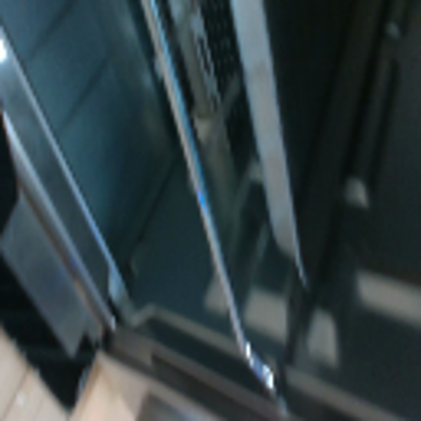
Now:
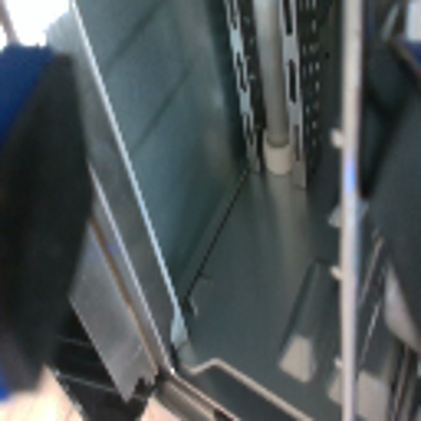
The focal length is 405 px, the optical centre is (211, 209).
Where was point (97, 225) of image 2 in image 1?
[26, 195]
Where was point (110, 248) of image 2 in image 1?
[41, 215]
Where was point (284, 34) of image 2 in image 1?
[193, 14]
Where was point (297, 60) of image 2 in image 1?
[207, 37]
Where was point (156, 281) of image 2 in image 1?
[89, 243]
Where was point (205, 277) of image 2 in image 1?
[144, 243]
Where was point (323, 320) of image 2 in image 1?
[242, 260]
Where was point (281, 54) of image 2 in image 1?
[191, 31]
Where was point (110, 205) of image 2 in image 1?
[34, 175]
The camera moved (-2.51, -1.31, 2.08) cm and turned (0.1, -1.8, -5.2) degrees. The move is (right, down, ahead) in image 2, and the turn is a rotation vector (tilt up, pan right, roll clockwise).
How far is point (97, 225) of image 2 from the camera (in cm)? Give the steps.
Match in image 1: (26, 195)
Lens distortion: small
With the camera's turn undone = (26, 195) rotated by (-0.1, 1.8, 5.2) degrees = (43, 180)
Parallax in x = 43 - 97 = -54 px
Pixels from centre = 43 - 211 = -168 px
Depth = (focal length × move right - pixels from centre × move ahead) / parallax = (405 × (-2.51) - (-168) × 2.08) / (-54) = (-1016.55 - (-349.44)) / (-54) = -667.11 / (-54) = 12.4 cm
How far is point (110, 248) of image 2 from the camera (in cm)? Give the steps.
Match in image 1: (41, 215)
Lens distortion: small, but non-square pixels can throw off triangulation
Estimated depth ≈ 13.2 cm
